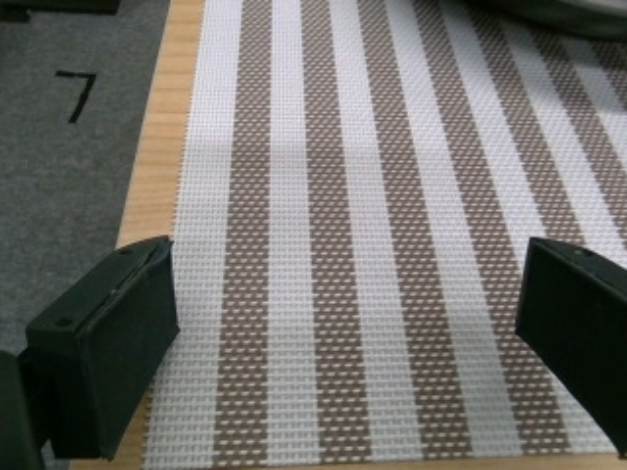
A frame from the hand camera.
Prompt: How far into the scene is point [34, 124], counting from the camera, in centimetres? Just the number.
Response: 95.5

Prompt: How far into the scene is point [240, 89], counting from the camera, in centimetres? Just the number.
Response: 14.2

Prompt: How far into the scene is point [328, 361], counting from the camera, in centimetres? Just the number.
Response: 10.0

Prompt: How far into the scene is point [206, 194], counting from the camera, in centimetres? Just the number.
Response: 12.0

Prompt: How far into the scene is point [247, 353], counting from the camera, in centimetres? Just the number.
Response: 10.0

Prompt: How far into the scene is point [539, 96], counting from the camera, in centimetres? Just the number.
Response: 15.0

